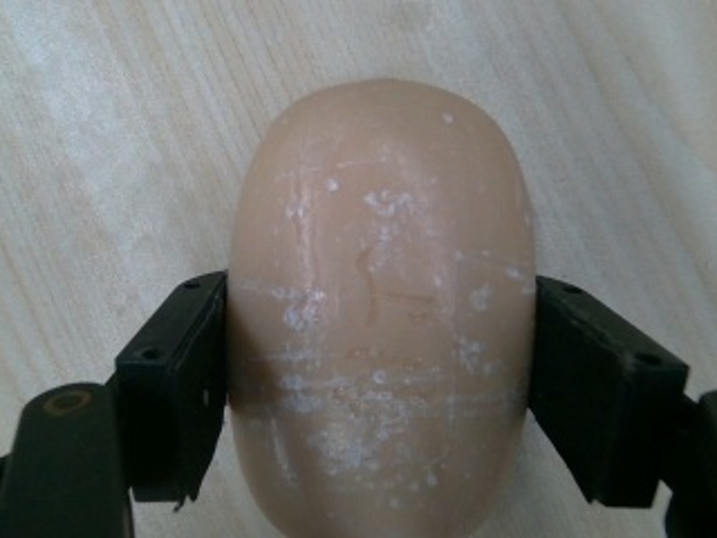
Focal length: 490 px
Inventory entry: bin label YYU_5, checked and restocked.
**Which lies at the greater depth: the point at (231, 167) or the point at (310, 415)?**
The point at (231, 167) is more distant.

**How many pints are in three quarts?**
There are six pints in three quarts.

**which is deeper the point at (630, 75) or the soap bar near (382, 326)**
I'd go with the point at (630, 75).

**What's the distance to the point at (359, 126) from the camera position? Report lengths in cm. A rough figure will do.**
7 centimeters.

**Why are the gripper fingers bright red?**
They aren't red; they're black.

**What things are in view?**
A rounded tan object with whitish marks, two black gripper fingers and a pale wood-grain surface.

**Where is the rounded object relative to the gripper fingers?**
Between them.

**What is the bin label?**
YYU_5

